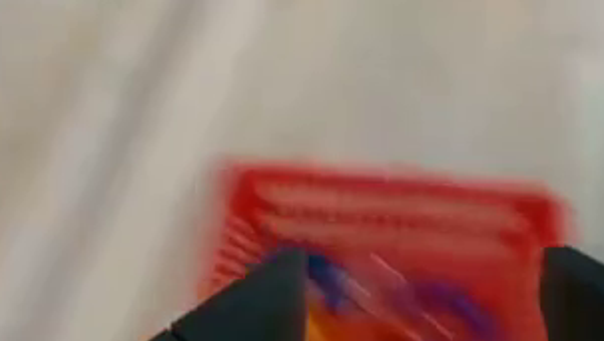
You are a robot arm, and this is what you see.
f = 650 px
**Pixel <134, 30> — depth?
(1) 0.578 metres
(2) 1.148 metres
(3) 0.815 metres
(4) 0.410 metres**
4

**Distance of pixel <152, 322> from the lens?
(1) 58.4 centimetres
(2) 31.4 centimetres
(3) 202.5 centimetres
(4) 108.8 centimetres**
2

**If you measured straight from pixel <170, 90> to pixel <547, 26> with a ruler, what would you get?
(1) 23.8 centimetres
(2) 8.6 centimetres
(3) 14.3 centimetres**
1

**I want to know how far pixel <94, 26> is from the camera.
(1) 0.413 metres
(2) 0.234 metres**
1

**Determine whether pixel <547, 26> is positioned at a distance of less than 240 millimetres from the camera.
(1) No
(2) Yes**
1

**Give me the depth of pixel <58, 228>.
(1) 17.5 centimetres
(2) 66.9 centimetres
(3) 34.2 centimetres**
3

